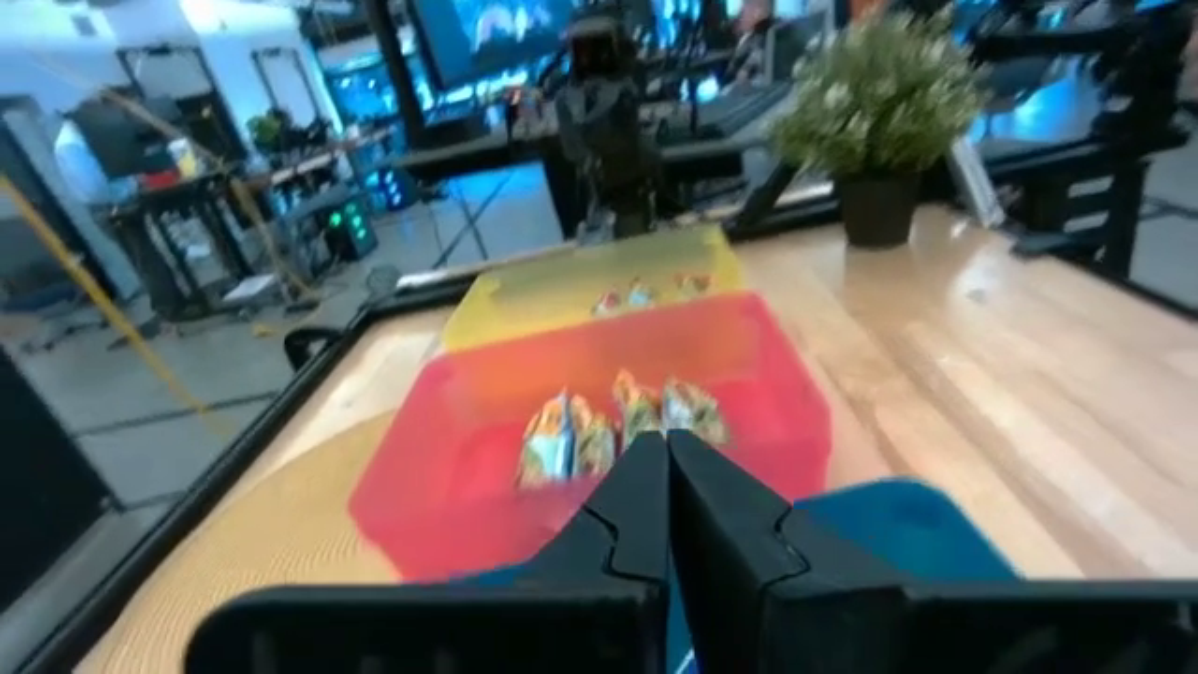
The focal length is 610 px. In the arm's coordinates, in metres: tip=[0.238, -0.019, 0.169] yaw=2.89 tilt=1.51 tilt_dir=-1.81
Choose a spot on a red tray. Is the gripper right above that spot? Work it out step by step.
Red tray: at (714, 343)
Spot straight below the gripper: below the picture
Gap right in the picture ≈ 0.043 m
Gap up in the picture ≈ 0.335 m
Picture right, in the arm's axes = (cos(yaw), sin(yaw)) = (cos(2.89), sin(2.89)) = (-0.969, 0.249)
Picture up, in the arm's axes = (-sin(yaw), cos(yaw)) = (-0.249, -0.969)
Move = gap right × picture right + gap up × picture up = 0.043 × (-0.969, 0.249) + 0.335 × (-0.249, -0.969) = (-0.125, -0.314) m
New position = tip + move = (0.238, -0.019) + (-0.125, -0.314) = (0.113, -0.333) m
Length of the move = √((-0.125)² + (-0.314)²) = 0.338 m
Lined up (within 0.02 m)? 0.338 ≥ 0.02, so no
